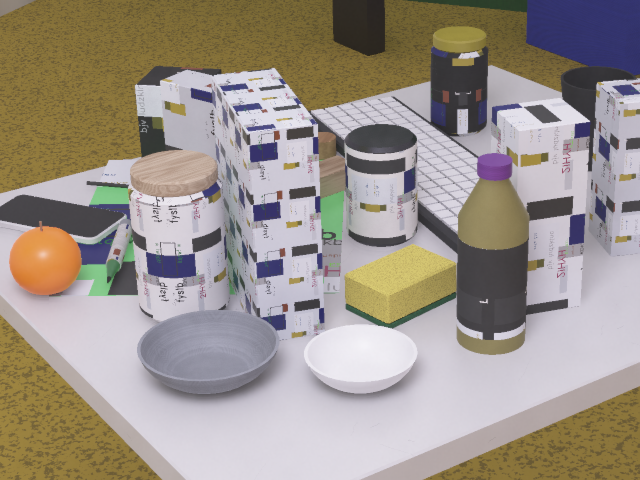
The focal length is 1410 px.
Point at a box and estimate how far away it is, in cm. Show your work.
Location: (548, 193)
Edges: (540, 100), (540, 312)
Apparent size = 312 - 100 = 212 px
Actual size ≈ 19.7 cm
Distance from the camera = focal length × actual size / apparent size = 1410 × 19.7 / 212 = 131.0 cm
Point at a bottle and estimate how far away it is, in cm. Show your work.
Location: (492, 262)
Edges: (491, 354), (493, 153)
Apparent size = √((493 - 491)² + (354 - 153)²) = 201 px
Actual size ≈ 18.0 cm
Distance from the camera = focal length × actual size / apparent size = 1410 × 18.0 / 201 = 126.3 cm
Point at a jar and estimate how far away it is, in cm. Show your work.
Location: (459, 80)
Edges: (459, 26), (459, 136)
Apparent size = 136 - 26 = 110 px
Actual size ≈ 13.3 cm
Distance from the camera = focal length × actual size / apparent size = 1410 × 13.3 / 110 = 170.5 cm
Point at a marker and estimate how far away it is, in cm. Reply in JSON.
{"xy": [118, 248], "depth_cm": 143.7}
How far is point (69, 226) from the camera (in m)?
1.505
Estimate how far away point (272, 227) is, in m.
1.237
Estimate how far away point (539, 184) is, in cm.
126.1
